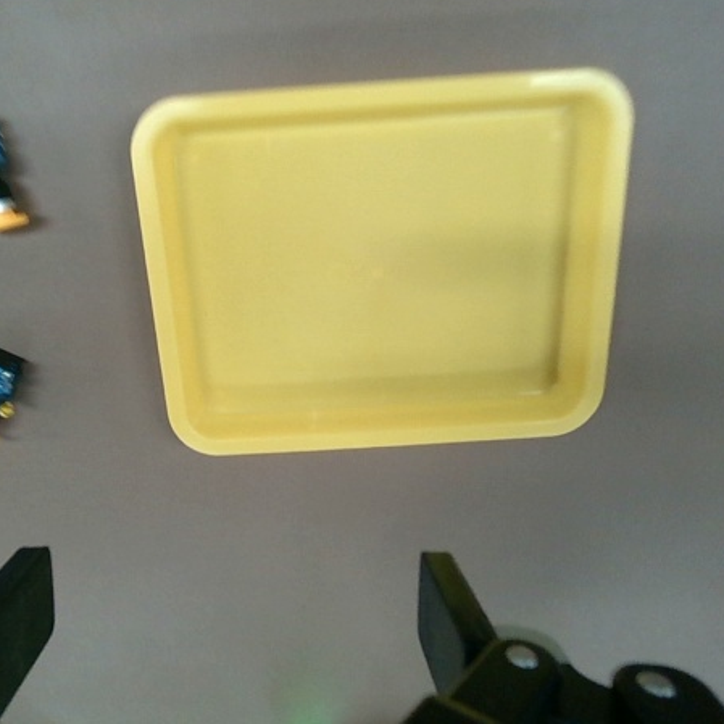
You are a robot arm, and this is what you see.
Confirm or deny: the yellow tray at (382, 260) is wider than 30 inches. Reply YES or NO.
NO
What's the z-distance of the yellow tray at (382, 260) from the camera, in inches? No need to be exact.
around 18 inches
